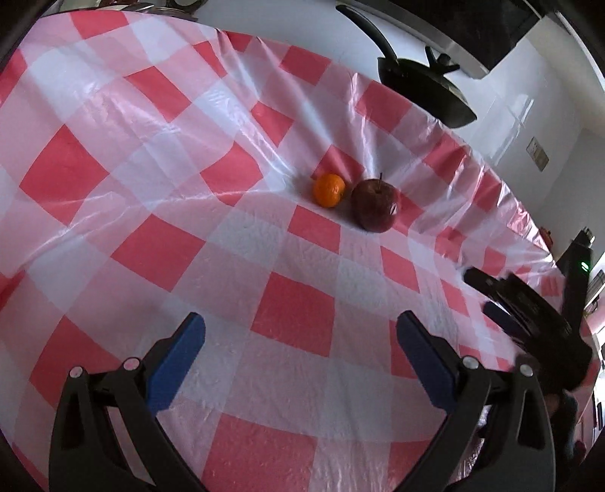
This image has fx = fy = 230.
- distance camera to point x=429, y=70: 13.9 in
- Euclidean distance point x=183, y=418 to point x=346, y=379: 4.2 in
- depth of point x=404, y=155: 10.6 in
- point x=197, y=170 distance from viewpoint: 7.0 in
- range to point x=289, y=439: 3.9 in
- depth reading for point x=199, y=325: 4.0 in
